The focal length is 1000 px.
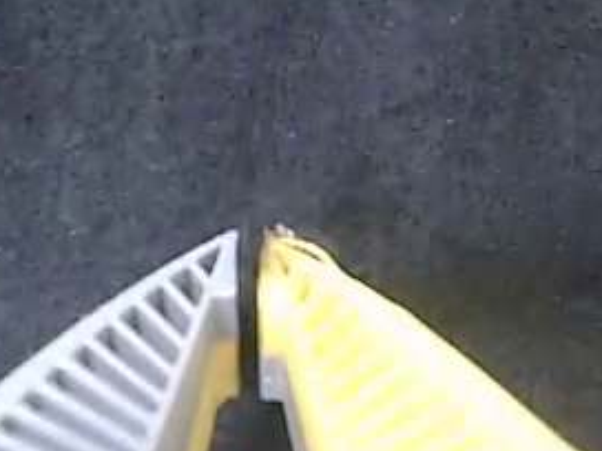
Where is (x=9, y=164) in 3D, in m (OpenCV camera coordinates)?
(-0.040, -0.008, 0.139)

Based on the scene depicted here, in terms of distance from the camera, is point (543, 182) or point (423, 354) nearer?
point (423, 354)

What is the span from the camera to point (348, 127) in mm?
139

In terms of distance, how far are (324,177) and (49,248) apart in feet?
0.128

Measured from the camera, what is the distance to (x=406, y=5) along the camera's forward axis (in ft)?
0.456

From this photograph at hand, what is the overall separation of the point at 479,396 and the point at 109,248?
6.0 centimetres

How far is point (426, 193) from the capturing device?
137mm

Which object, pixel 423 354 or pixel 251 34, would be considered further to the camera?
pixel 251 34

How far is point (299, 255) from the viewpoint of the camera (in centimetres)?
12.3

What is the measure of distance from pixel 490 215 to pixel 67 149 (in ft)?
0.193

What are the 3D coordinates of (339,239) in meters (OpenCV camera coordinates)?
(0.005, 0.002, 0.138)

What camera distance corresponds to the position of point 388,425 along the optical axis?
9.8cm

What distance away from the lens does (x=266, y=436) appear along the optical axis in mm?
136

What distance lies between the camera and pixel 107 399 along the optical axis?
0.101m

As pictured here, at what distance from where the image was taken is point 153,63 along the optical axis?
139 mm

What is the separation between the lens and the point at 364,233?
13.9cm

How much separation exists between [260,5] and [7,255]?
4.9cm

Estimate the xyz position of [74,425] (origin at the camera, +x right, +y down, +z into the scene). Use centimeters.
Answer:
(-2.1, 1.9, 9.8)

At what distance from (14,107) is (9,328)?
0.100 feet
